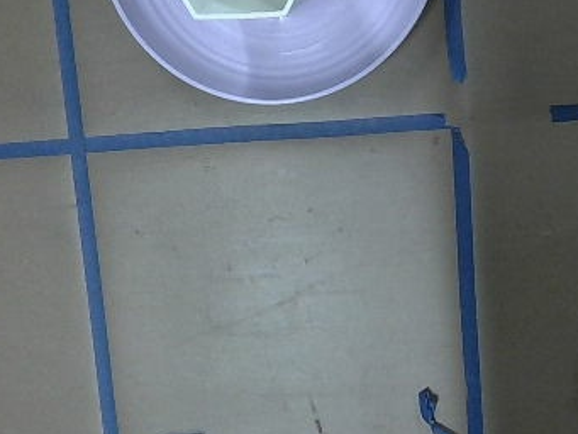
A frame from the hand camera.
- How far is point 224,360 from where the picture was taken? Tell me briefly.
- Close to 52.8 cm.
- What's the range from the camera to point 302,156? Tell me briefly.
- The depth is 49.0 cm.
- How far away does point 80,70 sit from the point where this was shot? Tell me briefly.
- Maybe 50.2 cm.
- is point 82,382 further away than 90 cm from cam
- No
